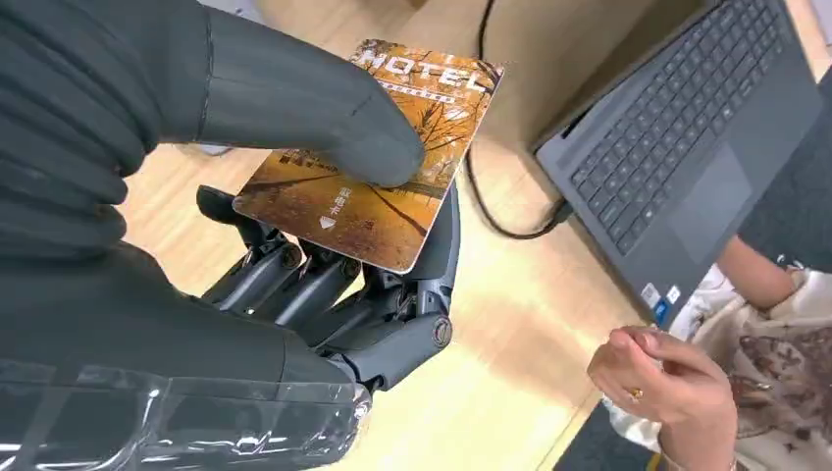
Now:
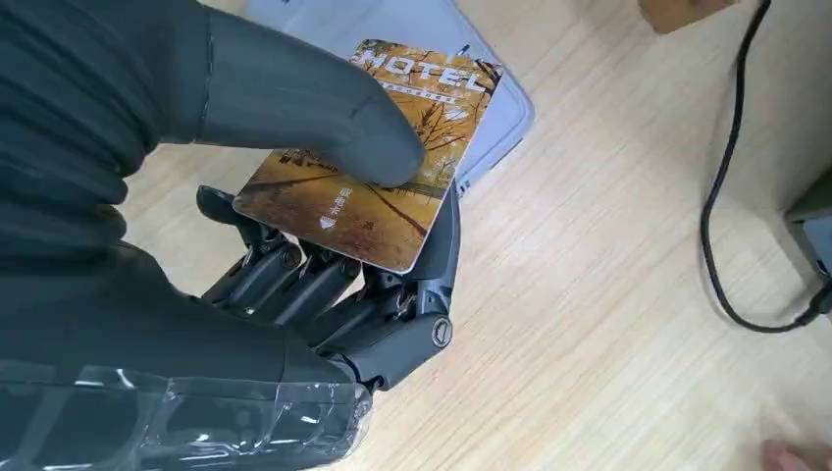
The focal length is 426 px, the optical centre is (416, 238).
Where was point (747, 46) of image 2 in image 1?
[484, 21]
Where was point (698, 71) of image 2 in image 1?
[449, 38]
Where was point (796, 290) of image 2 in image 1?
[546, 208]
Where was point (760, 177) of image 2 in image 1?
[508, 121]
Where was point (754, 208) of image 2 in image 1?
[506, 145]
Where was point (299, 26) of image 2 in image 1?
out of view
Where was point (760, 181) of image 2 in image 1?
[509, 124]
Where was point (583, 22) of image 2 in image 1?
out of view
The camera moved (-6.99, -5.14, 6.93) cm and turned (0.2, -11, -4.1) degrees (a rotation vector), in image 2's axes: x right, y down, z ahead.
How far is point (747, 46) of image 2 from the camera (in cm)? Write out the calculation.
Match in image 1: (484, 21)
Lens distortion: small
Without the rotation = (484, 21) rotated by (-0.2, 11, 4.1) degrees = (588, 20)
Shift in x = 588 − 747 = -159 px
Pixels from centre = 588 − 416 = 172 px
Depth = (focal length × move right − pixels from centre × move ahead) / shift = (426 × (-6.99) − 172 × 6.93) / (-159) = (-2977.74 − 1191.96) / (-159) = -4169.7 / (-159) = 26.2 cm
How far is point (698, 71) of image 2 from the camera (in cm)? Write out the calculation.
Match in image 1: (449, 38)
Lens distortion: small
Without the rotation = (449, 38) rotated by (-0.2, 11, 4.1) degrees = (548, 38)
Shift in x = 548 − 698 = -150 px
Pixels from centre = 548 − 416 = 132 px
Depth = (focal length × move right − pixels from centre × move ahead) / shift = (426 × (-6.99) − 132 × 6.93) / (-150) = (-2977.74 − 914.76) / (-150) = -3892.5 / (-150) = 25.9 cm
